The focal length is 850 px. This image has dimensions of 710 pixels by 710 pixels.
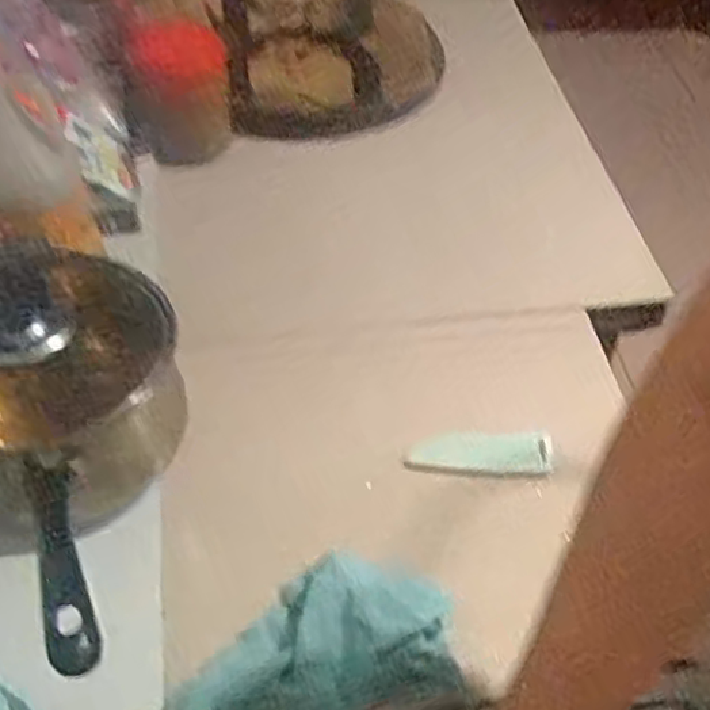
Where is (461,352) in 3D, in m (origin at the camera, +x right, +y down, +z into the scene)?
(0.096, 0.000, 0.755)

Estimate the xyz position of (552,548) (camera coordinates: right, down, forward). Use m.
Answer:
(0.156, 0.154, 0.648)

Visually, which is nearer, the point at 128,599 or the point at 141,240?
the point at 128,599

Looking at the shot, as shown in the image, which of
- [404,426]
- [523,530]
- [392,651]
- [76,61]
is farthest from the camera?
[76,61]

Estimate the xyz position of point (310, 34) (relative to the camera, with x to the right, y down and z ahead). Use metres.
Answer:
(-0.048, -0.392, 1.132)

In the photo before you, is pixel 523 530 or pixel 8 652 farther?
pixel 523 530

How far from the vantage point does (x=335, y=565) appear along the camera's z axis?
536 millimetres

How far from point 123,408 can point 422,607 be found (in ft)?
0.712

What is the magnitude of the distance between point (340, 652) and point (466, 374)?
32.4cm

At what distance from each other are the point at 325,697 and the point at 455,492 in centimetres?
18.6

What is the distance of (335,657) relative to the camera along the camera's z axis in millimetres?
505

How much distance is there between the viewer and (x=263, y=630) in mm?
535

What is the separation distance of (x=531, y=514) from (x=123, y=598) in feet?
0.976

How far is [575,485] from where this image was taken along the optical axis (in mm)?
633

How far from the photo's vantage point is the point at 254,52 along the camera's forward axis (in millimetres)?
1073

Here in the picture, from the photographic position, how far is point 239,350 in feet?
2.336

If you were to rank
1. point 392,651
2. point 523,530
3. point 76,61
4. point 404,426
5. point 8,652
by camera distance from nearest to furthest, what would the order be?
point 392,651 < point 8,652 < point 523,530 < point 404,426 < point 76,61

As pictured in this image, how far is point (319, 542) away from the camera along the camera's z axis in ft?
2.364

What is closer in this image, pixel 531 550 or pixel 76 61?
pixel 531 550

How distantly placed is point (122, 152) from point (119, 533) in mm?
408

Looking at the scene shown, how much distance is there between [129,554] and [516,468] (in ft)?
0.917

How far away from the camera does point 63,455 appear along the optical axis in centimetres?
52.0

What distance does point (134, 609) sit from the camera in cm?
59.1
